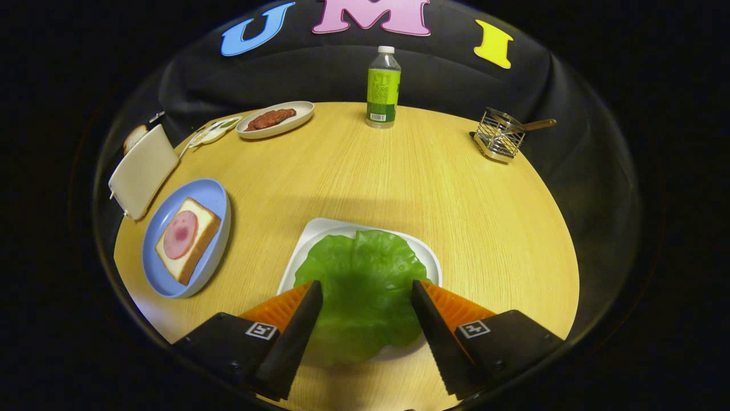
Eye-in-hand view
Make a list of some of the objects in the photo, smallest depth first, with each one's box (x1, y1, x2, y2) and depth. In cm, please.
- green lettuce leaf: [294, 230, 426, 366]; 14.8 cm
- white plate: [277, 217, 442, 361]; 19.0 cm
- green bottle: [366, 46, 401, 128]; 24.7 cm
- metal wire basket: [473, 107, 526, 163]; 28.2 cm
- brown meat: [245, 108, 297, 131]; 34.7 cm
- white plate: [236, 101, 314, 139]; 40.5 cm

